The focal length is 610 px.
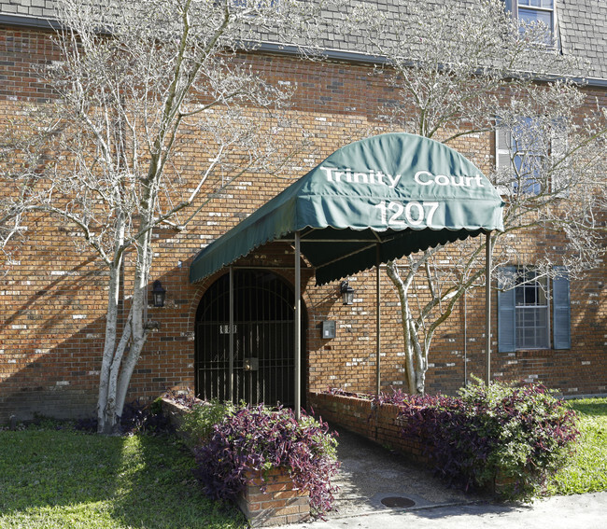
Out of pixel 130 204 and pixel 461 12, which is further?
pixel 461 12

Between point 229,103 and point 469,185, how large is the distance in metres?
5.83

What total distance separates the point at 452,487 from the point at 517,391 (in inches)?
49.0

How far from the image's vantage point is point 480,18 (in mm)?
9523

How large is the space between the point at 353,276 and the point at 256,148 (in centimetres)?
293

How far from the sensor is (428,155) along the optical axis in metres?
6.09

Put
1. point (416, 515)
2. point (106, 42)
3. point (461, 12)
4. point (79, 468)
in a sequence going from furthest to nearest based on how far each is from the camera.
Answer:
point (461, 12), point (106, 42), point (79, 468), point (416, 515)

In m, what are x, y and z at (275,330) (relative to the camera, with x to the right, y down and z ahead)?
(-0.50, 1.21, 11.21)

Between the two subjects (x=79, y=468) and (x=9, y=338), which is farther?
(x=9, y=338)

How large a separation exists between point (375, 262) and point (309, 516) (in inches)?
159

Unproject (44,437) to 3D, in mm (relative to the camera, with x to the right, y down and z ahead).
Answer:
(-3584, 2389, 8461)

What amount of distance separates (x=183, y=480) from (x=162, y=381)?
147 inches

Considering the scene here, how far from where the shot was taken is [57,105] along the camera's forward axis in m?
9.21

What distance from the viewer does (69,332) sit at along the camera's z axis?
9.87m

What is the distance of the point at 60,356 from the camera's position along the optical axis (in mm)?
9797

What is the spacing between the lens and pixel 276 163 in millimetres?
10836

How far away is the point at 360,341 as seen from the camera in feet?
37.1

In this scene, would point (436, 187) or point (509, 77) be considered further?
point (509, 77)

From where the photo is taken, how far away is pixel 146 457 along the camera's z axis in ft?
24.8

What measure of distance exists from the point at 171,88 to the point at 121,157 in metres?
2.73

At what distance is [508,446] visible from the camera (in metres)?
5.95

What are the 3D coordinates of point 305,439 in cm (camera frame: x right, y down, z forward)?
(2, 164, 573)

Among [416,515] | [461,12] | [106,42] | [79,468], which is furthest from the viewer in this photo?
[461,12]
